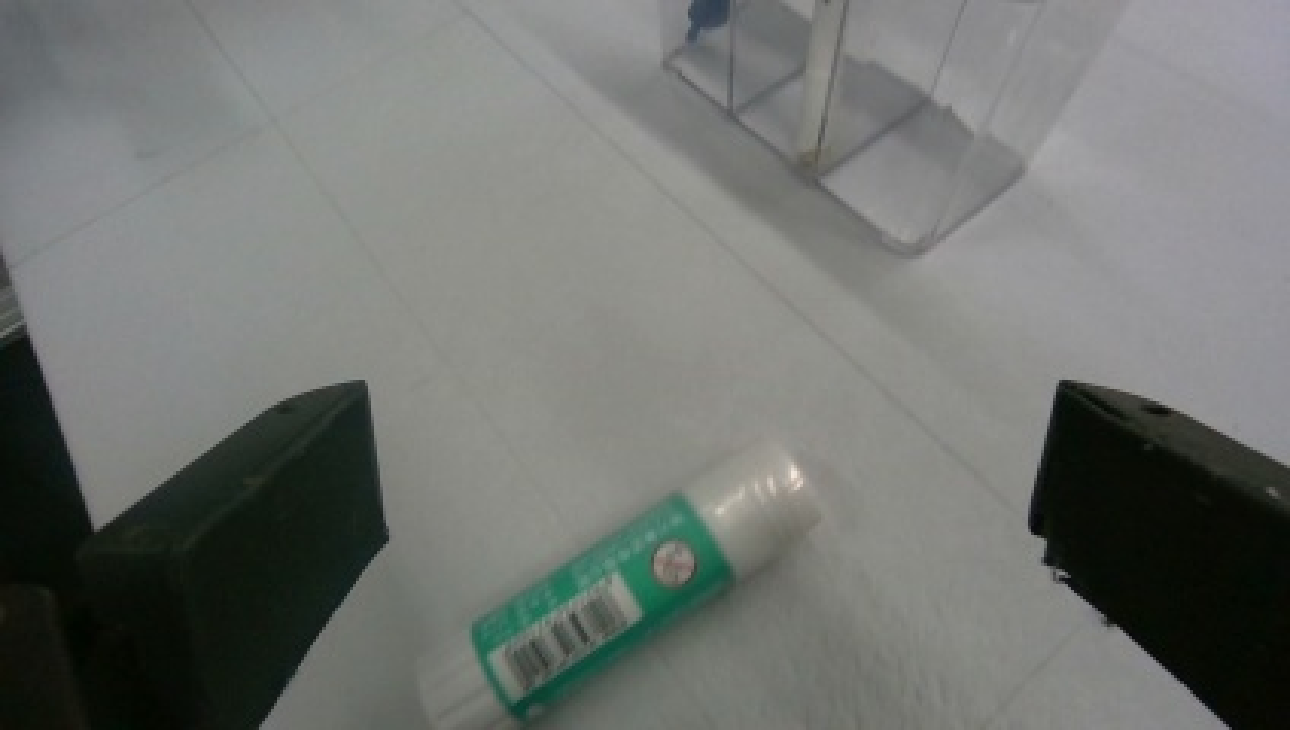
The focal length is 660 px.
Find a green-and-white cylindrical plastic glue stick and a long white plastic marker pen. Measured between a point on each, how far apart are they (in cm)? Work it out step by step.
Green-and-white cylindrical plastic glue stick: pixel (728, 524), depth: about 15.1 cm
Long white plastic marker pen: pixel (816, 53), depth: about 18.3 cm
Gap in the image plane: about 12.7 cm
Depth gap = 18.3 - 15.1 = 3.2 cm
Straight-line distance = sqrt(gap in the image plane^2 + depth gap^2) = sqrt(12.7^2 + 3.2^2) = 13.1 cm
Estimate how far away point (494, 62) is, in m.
0.27
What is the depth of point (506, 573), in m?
0.17
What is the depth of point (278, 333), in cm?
21.6
